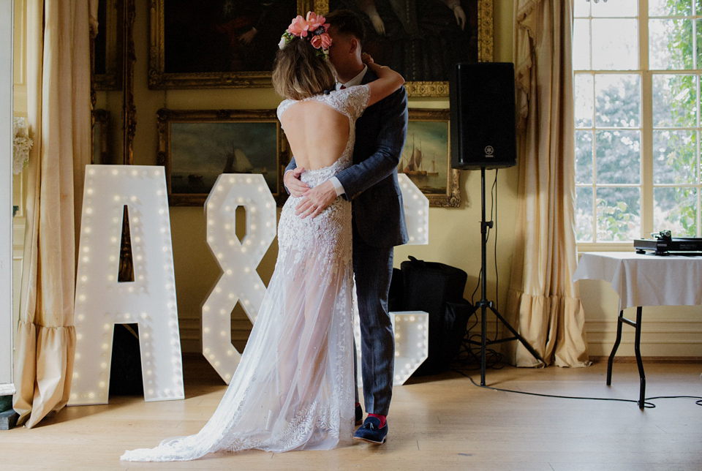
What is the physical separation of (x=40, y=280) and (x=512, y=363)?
282 cm

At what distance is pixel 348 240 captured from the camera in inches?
77.5

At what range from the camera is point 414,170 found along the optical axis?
12.1 ft

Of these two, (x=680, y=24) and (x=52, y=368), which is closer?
(x=52, y=368)

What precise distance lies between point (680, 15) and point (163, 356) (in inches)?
162

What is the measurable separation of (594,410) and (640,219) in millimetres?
1850

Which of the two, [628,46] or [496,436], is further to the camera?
[628,46]

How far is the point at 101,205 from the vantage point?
2.64 meters

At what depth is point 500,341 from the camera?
10.6 ft

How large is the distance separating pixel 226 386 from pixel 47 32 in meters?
1.98

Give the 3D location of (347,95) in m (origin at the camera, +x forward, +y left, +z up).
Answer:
(1.89, 0.01, 0.51)

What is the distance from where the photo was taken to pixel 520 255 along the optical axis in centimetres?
364

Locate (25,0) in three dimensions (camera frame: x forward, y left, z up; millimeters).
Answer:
(2537, 1578, 1139)

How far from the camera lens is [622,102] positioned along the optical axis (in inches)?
150

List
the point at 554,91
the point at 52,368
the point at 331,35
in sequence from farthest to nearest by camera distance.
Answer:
the point at 554,91, the point at 52,368, the point at 331,35

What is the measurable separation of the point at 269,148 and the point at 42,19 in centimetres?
156

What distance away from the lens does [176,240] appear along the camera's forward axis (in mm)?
3725

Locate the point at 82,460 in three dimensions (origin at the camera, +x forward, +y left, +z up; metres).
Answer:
(1.87, 0.96, -0.80)

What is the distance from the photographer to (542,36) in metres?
3.53

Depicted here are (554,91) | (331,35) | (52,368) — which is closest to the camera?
(331,35)

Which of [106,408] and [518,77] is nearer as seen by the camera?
[106,408]

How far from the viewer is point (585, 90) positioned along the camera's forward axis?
3.82m

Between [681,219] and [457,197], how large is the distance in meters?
1.63
